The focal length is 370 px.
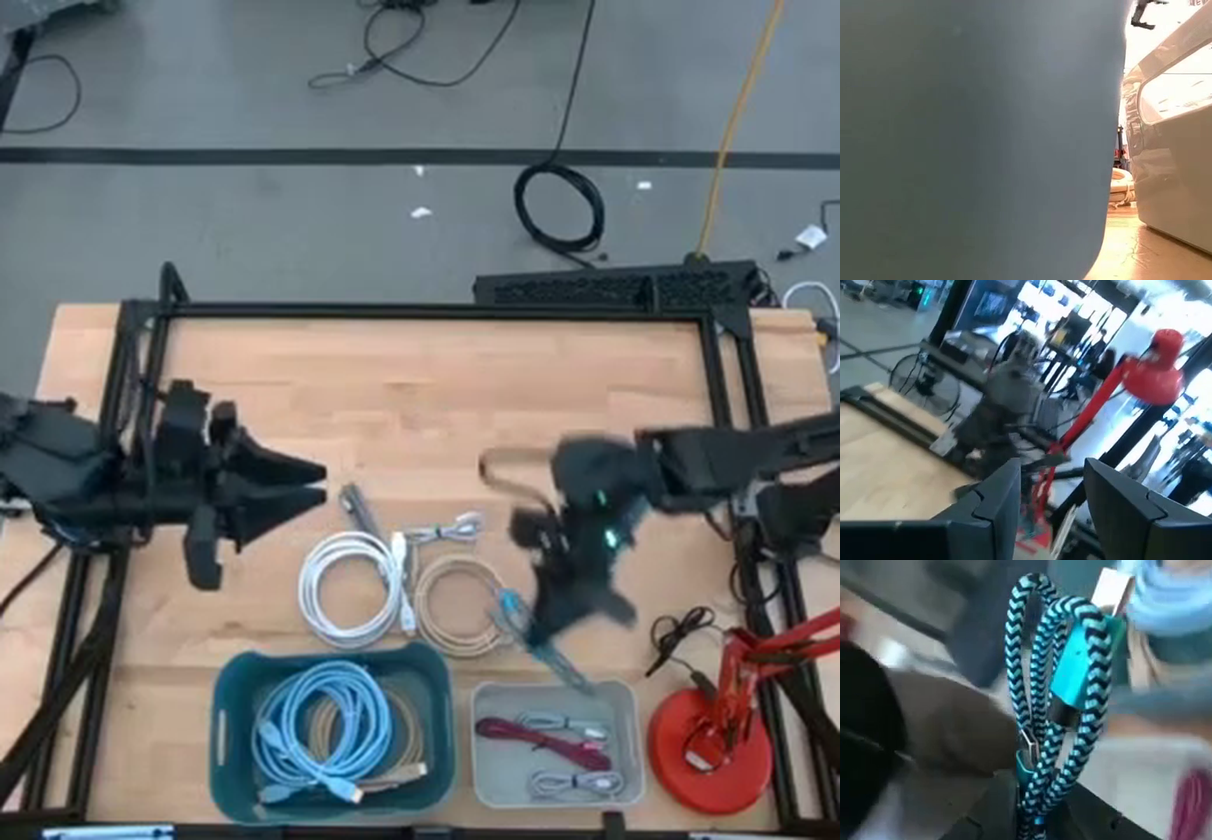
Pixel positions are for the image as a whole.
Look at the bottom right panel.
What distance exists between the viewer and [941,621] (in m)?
1.52

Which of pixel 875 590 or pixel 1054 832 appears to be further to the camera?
pixel 875 590

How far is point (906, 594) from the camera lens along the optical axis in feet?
4.65

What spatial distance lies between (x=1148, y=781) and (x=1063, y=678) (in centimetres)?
29.5

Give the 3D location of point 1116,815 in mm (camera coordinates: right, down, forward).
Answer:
(18, 23, 76)

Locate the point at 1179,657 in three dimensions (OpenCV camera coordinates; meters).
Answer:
(0.143, -0.040, 0.365)

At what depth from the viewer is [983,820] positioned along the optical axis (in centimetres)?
7.1

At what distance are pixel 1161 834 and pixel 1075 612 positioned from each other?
29.5 centimetres

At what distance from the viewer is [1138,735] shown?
375 mm

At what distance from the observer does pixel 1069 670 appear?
0.259 feet

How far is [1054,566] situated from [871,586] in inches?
48.01

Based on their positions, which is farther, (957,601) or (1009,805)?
(957,601)

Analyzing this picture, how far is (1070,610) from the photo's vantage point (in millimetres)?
77

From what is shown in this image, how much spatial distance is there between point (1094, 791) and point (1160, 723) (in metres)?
0.09

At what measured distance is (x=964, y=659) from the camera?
1382 millimetres

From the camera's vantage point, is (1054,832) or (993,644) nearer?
(1054,832)

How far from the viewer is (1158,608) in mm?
350
